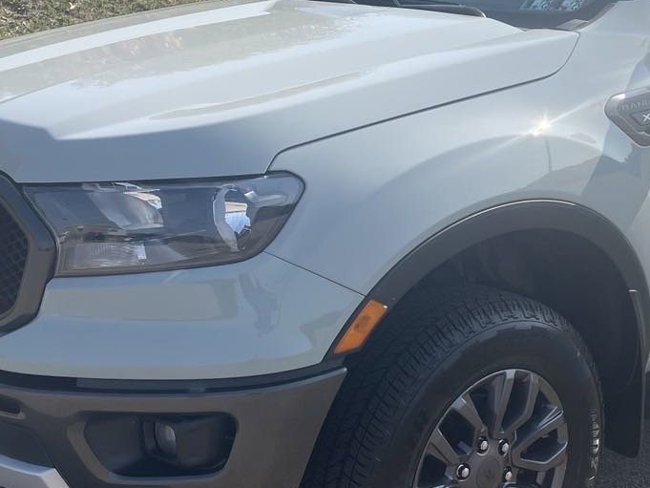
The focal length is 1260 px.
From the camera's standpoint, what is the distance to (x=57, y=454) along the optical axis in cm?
262

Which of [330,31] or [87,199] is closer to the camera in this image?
[87,199]

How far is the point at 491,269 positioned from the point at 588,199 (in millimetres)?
344

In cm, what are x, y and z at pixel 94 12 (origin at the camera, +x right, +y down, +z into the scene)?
(-306, -310, 1731)

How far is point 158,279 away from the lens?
8.37 feet

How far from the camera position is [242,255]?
2.54 metres

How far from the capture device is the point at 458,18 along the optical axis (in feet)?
10.9

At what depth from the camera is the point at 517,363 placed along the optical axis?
2.90 m

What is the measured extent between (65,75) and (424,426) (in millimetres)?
1200

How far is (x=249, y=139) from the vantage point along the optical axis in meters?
2.58

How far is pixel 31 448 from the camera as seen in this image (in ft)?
8.78

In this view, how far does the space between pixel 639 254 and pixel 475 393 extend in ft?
1.94

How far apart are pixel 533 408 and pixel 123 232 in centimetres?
108

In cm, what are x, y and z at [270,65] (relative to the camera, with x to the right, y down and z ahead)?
(-12, -42, 298)

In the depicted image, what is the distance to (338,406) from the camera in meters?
2.71

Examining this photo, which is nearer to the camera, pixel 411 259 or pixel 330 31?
pixel 411 259

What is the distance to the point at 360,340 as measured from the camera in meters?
2.63

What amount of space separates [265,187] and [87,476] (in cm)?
68

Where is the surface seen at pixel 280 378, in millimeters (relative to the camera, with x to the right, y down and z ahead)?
(-87, 269, 2558)

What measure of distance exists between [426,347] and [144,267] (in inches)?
24.6

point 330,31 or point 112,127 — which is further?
point 330,31
